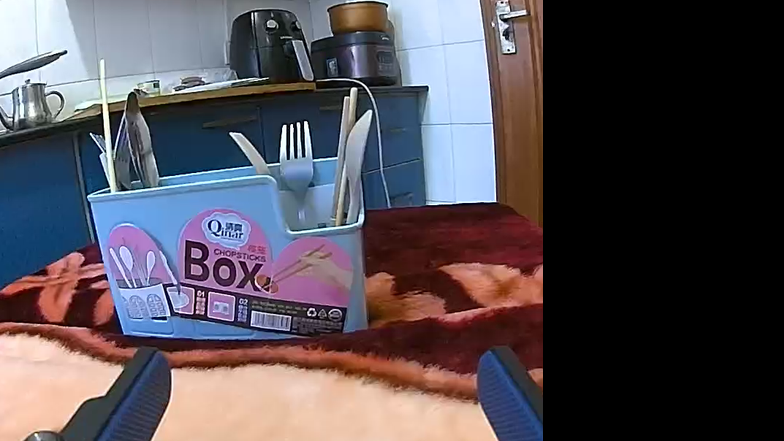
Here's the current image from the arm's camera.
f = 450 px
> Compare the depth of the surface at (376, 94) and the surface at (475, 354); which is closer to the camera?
surface at (475, 354)
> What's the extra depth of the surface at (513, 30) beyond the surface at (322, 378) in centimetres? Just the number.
93.5
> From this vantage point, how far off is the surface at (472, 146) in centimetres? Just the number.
147.7
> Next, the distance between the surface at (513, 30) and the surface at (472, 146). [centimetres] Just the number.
46.0
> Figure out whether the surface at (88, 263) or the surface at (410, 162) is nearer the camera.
surface at (88, 263)
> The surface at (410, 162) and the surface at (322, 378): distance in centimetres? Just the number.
143.5
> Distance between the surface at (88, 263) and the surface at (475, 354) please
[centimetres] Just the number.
44.2
